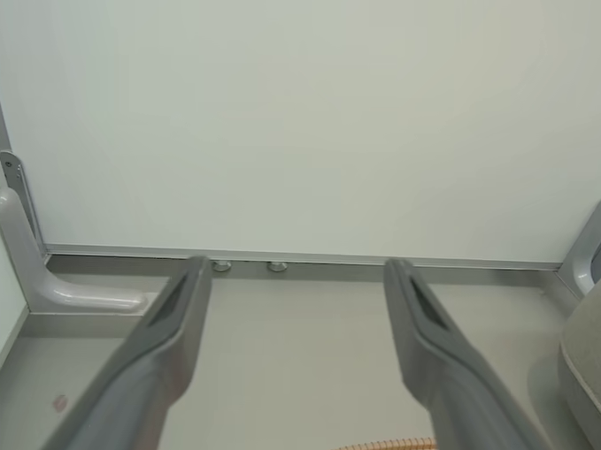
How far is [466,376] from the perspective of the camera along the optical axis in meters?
0.07

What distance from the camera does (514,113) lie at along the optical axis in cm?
64.7

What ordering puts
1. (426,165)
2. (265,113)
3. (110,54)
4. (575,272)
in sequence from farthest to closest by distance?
(575,272)
(426,165)
(265,113)
(110,54)

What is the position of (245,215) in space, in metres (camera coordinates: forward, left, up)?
(0.686, 0.086, 0.016)

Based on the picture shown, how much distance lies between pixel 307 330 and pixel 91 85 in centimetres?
47.9

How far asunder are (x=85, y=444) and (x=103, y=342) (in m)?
0.64

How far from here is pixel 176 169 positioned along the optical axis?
0.62m

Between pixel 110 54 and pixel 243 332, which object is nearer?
pixel 110 54

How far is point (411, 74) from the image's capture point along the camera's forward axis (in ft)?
1.95

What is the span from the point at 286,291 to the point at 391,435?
11.93 inches

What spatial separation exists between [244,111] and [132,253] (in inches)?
12.01

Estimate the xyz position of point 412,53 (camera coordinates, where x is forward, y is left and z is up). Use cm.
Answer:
(57.7, -14.7, 22.5)

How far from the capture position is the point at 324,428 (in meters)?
0.57

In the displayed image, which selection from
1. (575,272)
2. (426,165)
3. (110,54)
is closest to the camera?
(110,54)

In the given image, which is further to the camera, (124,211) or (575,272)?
(575,272)

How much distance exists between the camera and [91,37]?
510 mm

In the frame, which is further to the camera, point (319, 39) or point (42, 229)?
point (42, 229)

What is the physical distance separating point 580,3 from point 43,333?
881 mm

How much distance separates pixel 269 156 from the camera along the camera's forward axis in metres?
0.63

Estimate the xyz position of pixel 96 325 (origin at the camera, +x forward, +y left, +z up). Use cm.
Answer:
(64.6, 31.5, -15.7)

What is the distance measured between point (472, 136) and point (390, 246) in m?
0.22

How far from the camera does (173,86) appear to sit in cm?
55.8

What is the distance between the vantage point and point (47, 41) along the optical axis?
1.656ft
